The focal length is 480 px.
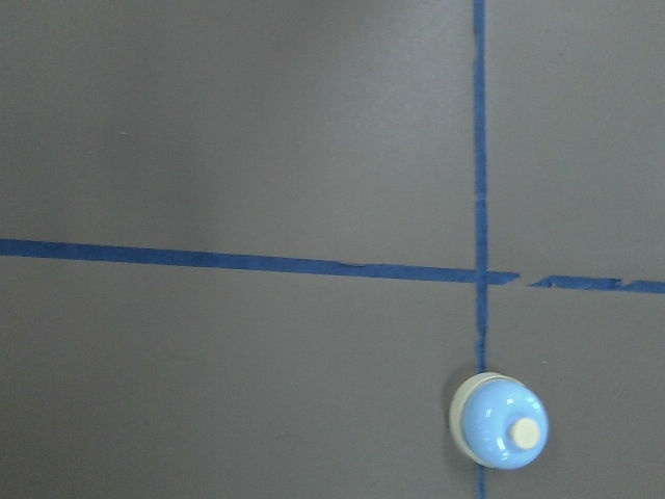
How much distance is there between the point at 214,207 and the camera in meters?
0.321

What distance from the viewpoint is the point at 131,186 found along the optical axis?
0.310m

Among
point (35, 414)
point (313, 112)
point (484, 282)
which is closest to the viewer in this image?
point (35, 414)

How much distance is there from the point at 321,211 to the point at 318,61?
0.108m

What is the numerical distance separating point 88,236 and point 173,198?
2.22 inches

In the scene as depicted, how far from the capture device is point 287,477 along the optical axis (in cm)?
32.0

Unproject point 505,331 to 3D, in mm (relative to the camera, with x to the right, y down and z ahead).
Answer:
(130, 59, 365)

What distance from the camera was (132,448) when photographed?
0.299 metres

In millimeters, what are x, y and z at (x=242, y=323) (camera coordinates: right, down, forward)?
(-60, 47, 320)

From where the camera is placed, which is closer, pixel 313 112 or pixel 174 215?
pixel 174 215

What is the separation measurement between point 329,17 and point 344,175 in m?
0.116

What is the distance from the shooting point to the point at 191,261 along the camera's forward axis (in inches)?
12.39

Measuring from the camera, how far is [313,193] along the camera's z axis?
13.30 inches

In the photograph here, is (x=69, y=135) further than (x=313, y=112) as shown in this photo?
No

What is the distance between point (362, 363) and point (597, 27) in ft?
1.130

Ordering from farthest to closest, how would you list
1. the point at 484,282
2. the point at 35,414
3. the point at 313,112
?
the point at 484,282
the point at 313,112
the point at 35,414

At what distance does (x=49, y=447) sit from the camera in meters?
0.288

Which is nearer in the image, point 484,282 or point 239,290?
point 239,290

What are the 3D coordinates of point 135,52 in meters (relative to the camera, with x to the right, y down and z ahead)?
(-0.130, -0.131, 0.317)

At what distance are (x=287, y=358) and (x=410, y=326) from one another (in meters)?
0.091

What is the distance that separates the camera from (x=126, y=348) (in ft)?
0.992

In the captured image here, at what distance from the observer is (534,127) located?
38.5cm

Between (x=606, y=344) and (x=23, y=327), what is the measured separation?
417mm
